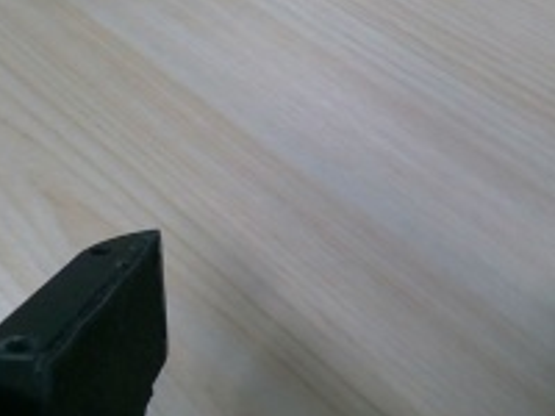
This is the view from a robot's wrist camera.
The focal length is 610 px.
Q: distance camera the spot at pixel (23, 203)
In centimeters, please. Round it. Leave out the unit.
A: 14
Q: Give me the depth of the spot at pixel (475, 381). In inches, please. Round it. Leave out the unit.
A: 4
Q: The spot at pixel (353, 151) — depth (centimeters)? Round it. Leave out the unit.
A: 13
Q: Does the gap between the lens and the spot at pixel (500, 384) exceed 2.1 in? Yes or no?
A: yes
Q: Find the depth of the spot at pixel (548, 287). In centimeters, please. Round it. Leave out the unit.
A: 11
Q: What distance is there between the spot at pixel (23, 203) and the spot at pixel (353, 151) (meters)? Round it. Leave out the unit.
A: 0.08
